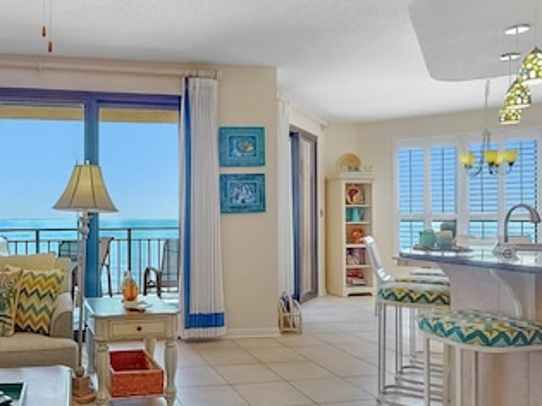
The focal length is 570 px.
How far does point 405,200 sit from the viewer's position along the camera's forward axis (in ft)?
28.3

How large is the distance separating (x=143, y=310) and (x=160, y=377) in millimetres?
414

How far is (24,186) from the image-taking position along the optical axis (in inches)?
203

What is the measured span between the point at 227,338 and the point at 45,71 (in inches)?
118

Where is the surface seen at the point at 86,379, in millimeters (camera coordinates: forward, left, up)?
(3599, 1207, -1153)

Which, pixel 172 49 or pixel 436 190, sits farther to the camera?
pixel 436 190

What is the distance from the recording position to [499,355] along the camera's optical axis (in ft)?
9.30

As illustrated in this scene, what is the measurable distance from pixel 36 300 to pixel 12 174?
2280 millimetres

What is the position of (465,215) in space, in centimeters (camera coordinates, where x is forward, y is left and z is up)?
(821, -262, -18)

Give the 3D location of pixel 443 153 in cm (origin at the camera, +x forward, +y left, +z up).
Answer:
(842, -238, 69)

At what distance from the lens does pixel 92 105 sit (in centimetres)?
522

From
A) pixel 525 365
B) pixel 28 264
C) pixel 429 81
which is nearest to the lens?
pixel 525 365

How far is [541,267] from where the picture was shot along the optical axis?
7.73ft

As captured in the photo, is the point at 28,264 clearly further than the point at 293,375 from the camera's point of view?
No

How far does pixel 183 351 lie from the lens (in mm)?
4847

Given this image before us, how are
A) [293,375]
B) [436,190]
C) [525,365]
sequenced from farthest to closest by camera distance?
[436,190]
[293,375]
[525,365]

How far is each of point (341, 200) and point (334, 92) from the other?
6.62ft

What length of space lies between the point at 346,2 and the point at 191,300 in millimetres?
2897

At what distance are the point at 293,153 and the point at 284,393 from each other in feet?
14.1

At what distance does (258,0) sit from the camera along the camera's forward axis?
12.8ft

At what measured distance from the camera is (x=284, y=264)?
259 inches

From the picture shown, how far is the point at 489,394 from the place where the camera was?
2903 millimetres

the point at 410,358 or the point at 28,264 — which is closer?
the point at 28,264
